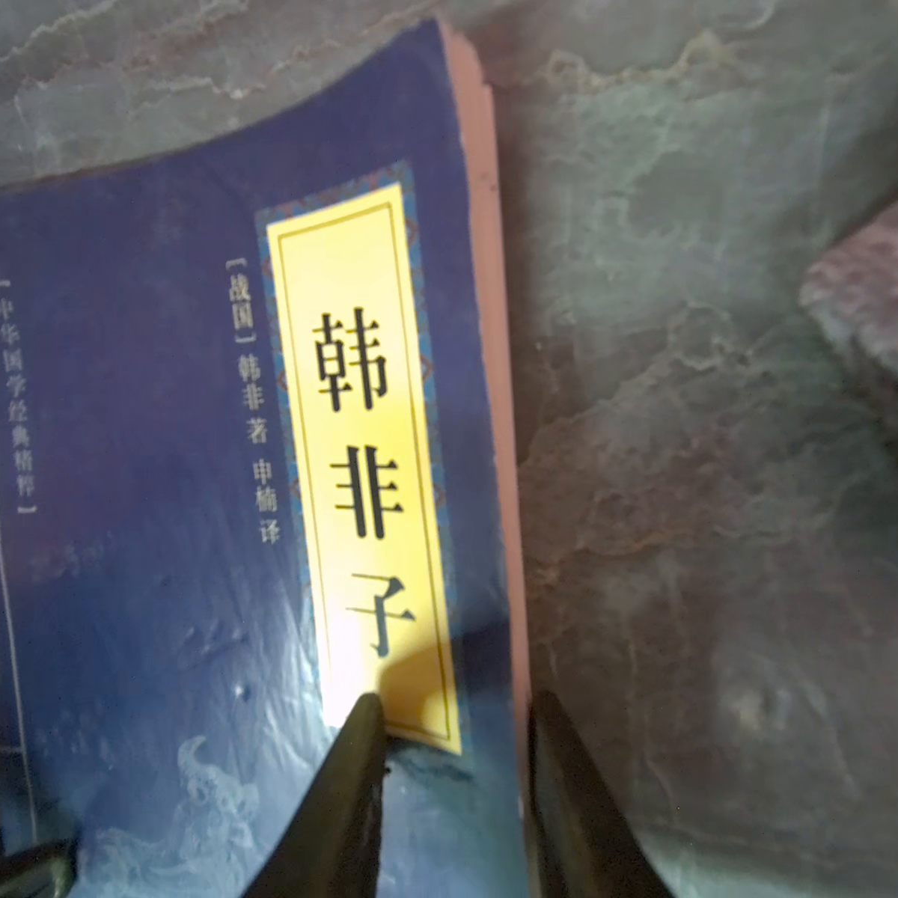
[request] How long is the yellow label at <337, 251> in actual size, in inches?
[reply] 3.7
